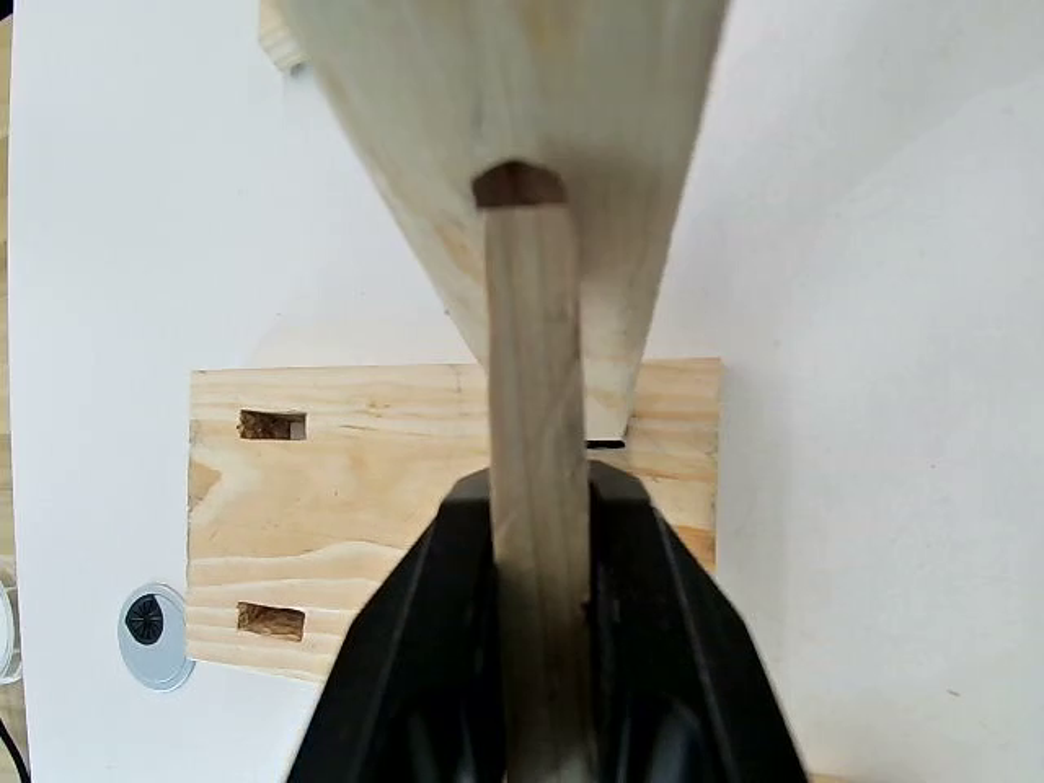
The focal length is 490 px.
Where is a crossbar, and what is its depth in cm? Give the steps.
Pixel: (535, 374)
Opposite edges: (488, 475), (587, 470)
Size in pixels = sqrt((587 - 488)^2 + (475 - 470)^2) = 99 px
Actual size: about 1.2 cm
Distance = focal length * actual size / size in pixels = 490 * 1.2 / 99 = 5.9 cm
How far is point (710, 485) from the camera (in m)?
0.148
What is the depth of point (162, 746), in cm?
26.3
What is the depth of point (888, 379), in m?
0.174
